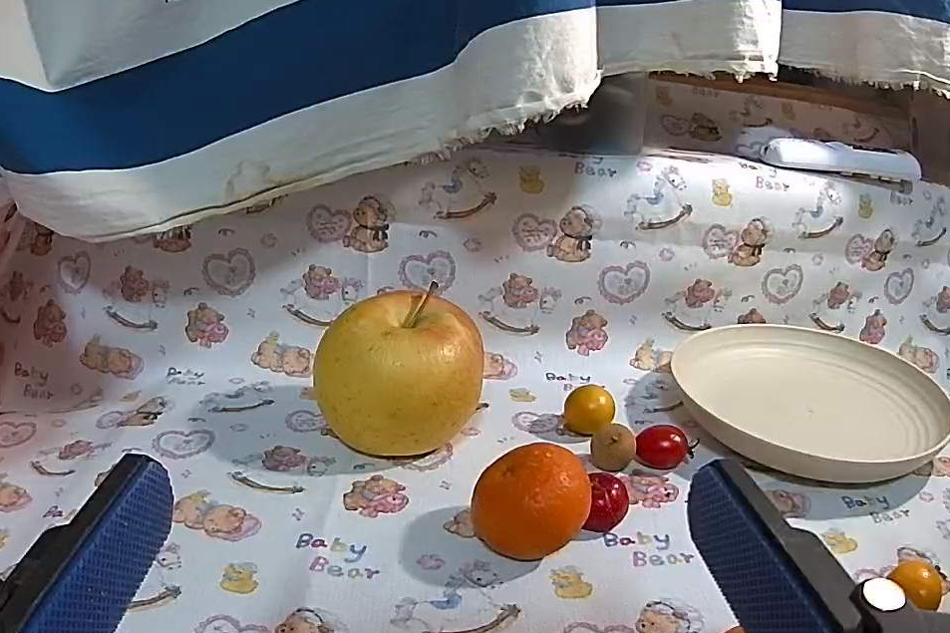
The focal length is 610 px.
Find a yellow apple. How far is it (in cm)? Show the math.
Pixel: (398, 371)
Endpoints: (313, 373), (482, 373)
Span in pixels = 482 − 313 = 169 px
Actual span ≈ 8.4 cm
Depth = focal length × actual span ÷ span in pixels = 610 × 8.4 ÷ 169 = 30.3 cm
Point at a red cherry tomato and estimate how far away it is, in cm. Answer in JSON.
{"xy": [664, 447], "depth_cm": 28.7}
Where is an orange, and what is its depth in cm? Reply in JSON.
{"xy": [530, 496], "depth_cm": 22.1}
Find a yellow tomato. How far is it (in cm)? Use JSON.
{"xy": [591, 407], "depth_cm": 32.0}
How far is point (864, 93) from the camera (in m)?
0.48
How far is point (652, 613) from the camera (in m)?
0.20
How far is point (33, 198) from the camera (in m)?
0.31
